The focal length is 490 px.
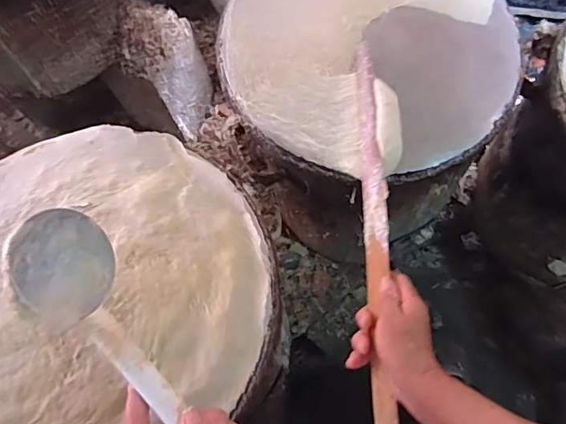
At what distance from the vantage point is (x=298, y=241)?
39.75 inches

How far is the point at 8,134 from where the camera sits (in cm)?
135.8

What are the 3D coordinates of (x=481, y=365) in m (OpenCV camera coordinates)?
(0.527, 0.408, 1.260)

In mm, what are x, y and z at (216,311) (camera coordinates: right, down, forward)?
(-66, 101, 509)

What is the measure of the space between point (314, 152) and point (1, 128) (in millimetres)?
1103

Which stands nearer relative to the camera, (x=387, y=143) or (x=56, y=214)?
(x=56, y=214)

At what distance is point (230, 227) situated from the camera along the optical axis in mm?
545

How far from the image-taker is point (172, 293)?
20.34 inches

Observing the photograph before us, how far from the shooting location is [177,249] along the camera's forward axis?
536mm

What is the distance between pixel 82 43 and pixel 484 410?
3.446 ft

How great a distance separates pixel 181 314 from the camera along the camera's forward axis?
50.9 cm

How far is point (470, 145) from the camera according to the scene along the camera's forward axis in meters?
0.578

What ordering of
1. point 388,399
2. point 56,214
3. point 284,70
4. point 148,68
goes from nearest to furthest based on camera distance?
point 56,214 → point 388,399 → point 284,70 → point 148,68

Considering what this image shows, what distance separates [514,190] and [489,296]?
0.512 m

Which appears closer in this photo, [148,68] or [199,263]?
[199,263]

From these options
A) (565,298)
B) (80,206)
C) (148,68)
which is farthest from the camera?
(148,68)

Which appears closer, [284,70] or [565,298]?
[284,70]

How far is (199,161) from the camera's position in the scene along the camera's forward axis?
56.6cm

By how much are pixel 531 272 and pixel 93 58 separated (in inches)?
40.69

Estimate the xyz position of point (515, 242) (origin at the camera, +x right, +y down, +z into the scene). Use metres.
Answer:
(0.441, 0.058, 0.895)

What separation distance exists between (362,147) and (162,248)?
24.9 centimetres

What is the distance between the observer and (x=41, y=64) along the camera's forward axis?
1.070 metres

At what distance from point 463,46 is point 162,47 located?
29.71 inches
